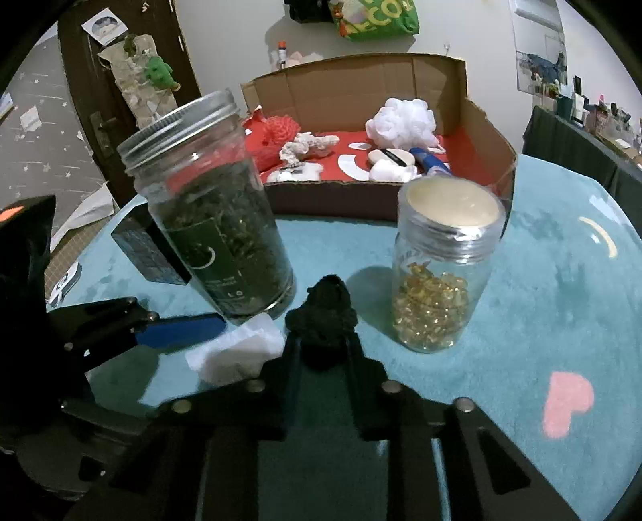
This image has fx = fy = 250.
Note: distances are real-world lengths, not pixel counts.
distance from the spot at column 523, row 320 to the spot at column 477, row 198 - 0.097 m
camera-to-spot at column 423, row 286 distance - 0.088 m
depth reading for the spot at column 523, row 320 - 0.112 m
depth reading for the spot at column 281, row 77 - 0.317 m
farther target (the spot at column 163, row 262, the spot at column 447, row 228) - The spot at column 163, row 262
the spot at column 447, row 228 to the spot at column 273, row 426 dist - 0.078 m
